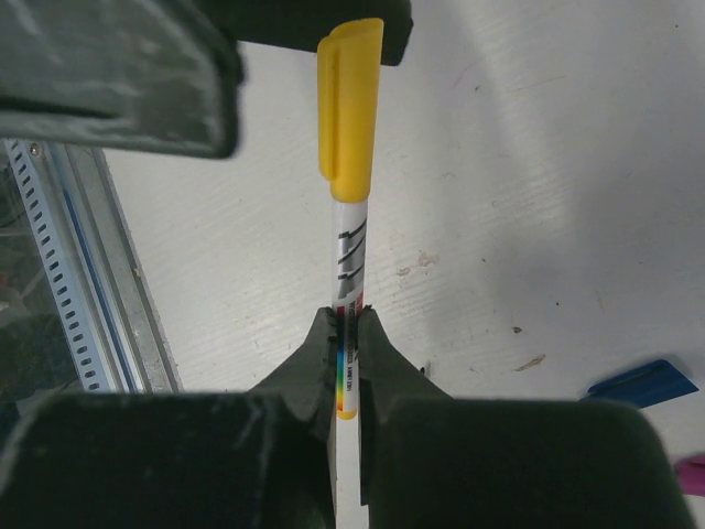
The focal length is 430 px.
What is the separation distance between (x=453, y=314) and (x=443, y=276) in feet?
0.064

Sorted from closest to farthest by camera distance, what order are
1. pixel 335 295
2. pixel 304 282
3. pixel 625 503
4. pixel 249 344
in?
pixel 625 503, pixel 335 295, pixel 304 282, pixel 249 344

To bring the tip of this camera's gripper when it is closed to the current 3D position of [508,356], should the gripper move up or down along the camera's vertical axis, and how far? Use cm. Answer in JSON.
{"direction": "down", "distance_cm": 2.4}

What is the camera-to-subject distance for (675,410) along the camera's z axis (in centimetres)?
17.2

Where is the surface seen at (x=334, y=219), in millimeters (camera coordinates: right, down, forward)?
(-5, -13, 117)

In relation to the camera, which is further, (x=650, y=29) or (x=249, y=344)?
(x=249, y=344)

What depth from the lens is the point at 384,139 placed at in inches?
8.37

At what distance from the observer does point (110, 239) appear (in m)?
0.326

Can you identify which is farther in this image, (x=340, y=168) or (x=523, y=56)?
(x=523, y=56)

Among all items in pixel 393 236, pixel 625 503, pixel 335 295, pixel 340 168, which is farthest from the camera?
pixel 393 236

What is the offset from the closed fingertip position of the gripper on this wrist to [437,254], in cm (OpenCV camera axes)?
(4.2, -2.4, 5.9)

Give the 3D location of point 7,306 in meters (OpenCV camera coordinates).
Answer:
(-0.337, 0.038, 0.412)

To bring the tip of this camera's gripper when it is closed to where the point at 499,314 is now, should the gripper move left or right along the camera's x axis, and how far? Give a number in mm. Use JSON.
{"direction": "right", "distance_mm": 69}

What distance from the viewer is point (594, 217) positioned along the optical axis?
0.176 metres

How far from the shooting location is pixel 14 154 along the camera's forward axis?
0.367m

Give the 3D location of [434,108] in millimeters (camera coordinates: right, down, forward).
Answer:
(38, -74, 200)

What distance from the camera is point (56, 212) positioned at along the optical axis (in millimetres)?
349

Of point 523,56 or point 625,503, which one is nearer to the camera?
point 625,503

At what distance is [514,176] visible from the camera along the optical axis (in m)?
0.188

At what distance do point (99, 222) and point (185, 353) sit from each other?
0.127 meters

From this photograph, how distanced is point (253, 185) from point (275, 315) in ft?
0.257

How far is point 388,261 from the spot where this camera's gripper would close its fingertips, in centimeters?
7.7

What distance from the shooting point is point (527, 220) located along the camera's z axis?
18.8 cm

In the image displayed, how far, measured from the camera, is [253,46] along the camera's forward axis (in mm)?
240

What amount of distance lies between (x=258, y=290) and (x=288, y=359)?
170 millimetres

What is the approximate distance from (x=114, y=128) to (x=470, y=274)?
0.574ft

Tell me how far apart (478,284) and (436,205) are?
0.042m
